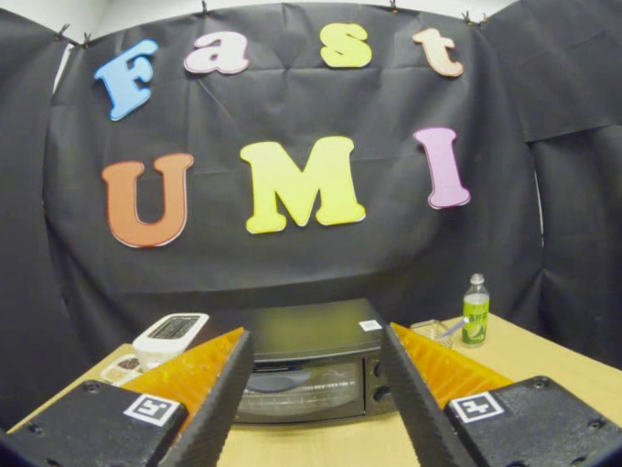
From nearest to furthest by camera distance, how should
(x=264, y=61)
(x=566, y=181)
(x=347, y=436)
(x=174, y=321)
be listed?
(x=347, y=436) < (x=174, y=321) < (x=566, y=181) < (x=264, y=61)

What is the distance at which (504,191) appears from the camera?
35.51 inches

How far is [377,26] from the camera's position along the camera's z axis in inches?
38.96

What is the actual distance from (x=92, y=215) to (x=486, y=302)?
114.0 centimetres

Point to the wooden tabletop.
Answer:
(328, 466)

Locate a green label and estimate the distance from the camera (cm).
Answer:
[476, 310], 55.0 cm

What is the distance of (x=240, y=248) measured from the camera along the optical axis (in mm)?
825

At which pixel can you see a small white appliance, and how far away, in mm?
[170, 336], 500 mm

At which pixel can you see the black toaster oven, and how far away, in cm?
(310, 366), 36.5 cm

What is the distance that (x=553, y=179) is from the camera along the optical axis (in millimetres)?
809

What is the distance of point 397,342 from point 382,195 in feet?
2.618

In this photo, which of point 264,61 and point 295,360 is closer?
point 295,360

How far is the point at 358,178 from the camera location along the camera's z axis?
2.927ft

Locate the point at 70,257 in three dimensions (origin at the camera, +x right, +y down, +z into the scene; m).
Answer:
(-0.800, 0.102, 0.759)

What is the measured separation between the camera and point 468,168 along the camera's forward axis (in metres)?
0.903

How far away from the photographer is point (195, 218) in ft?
2.714

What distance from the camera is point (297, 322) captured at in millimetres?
509

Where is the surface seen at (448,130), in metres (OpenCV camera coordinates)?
(0.476, -0.405, 0.903)

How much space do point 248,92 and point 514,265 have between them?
1162 mm

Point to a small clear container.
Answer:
(434, 330)

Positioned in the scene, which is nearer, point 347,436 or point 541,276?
point 347,436

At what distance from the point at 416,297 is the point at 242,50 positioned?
117.9 centimetres
